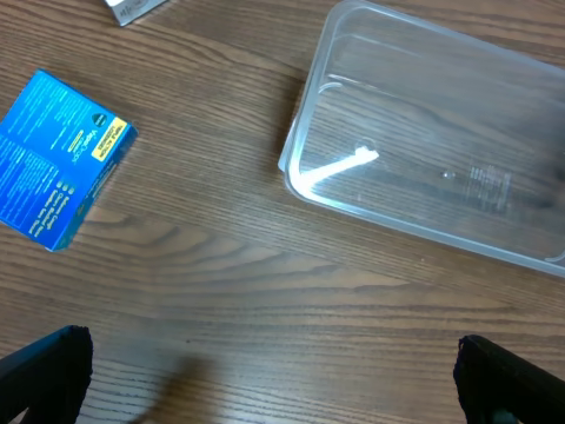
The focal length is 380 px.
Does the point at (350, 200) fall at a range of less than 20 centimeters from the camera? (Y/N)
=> N
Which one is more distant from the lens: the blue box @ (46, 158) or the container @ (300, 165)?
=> That would be the container.
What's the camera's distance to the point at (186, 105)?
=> Somewhere near 32.0 centimeters.
